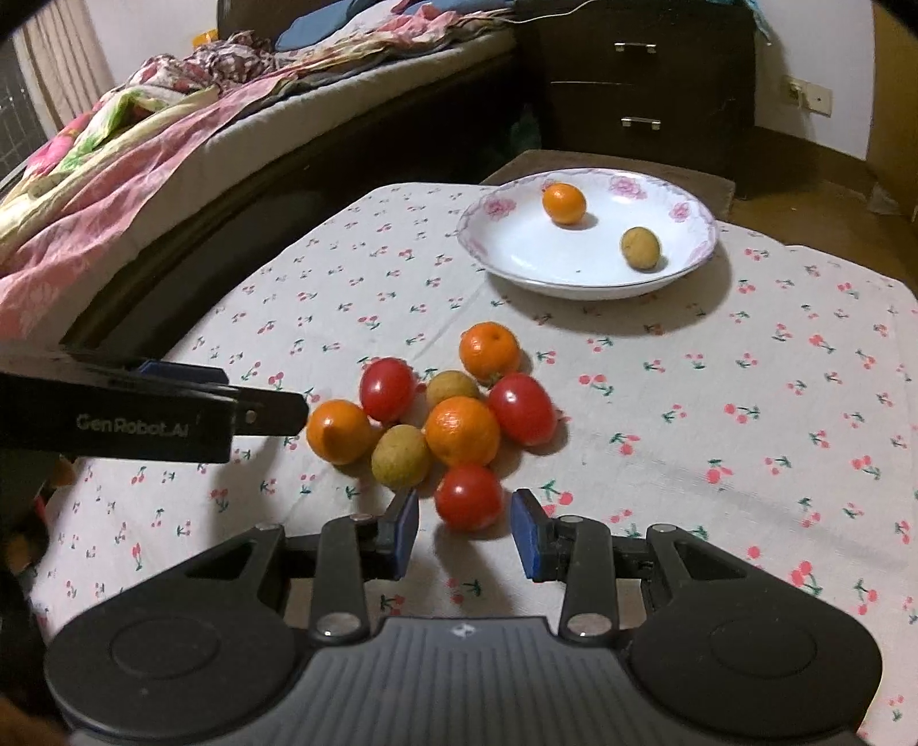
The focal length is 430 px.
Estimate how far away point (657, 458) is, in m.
0.184
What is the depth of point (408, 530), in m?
0.116
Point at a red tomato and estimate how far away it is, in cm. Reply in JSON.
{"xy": [521, 405], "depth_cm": 19.2}
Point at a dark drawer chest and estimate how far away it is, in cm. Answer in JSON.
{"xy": [632, 78], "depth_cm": 72.1}
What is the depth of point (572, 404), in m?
0.214
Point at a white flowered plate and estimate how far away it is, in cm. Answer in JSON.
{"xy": [578, 263], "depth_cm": 28.3}
